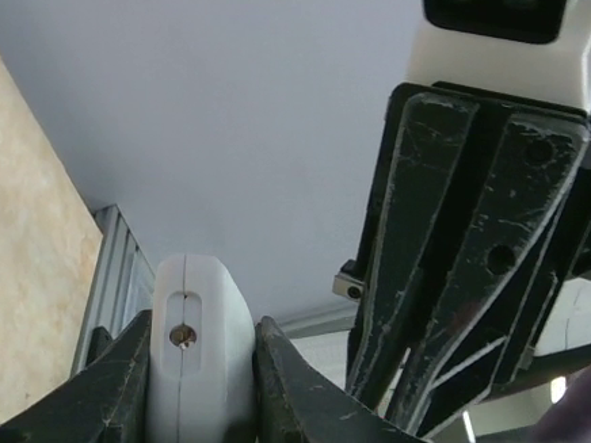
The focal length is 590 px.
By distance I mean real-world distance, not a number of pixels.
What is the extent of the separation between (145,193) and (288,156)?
193mm

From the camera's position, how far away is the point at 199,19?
0.640m

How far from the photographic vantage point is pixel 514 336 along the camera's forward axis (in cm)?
21.6

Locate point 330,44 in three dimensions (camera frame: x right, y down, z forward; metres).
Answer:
(0.036, -0.198, 0.681)

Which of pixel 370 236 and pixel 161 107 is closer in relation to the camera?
pixel 370 236

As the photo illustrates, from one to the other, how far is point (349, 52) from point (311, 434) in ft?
2.149

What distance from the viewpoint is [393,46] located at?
0.694 meters

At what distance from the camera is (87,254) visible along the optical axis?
64.8 centimetres

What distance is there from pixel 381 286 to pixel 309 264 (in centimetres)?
68.6

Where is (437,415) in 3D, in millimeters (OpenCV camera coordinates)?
(48, 66, 206)

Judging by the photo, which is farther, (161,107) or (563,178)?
(161,107)

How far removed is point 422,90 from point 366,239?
64mm

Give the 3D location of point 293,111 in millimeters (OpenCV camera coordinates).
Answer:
(-5, -132, 723)

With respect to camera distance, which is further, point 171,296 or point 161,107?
point 161,107

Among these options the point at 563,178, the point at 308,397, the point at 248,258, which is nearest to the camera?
the point at 308,397

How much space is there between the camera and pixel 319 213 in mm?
822

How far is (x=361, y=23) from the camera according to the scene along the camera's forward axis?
2.205ft

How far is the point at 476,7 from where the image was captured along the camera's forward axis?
19.4cm

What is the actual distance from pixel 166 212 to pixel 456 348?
24.83 inches

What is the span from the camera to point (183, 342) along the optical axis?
4.18 inches

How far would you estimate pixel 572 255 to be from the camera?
0.699 ft

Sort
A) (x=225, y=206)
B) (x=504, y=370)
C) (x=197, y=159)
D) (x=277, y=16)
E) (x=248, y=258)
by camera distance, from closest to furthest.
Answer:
(x=504, y=370) < (x=277, y=16) < (x=197, y=159) < (x=225, y=206) < (x=248, y=258)
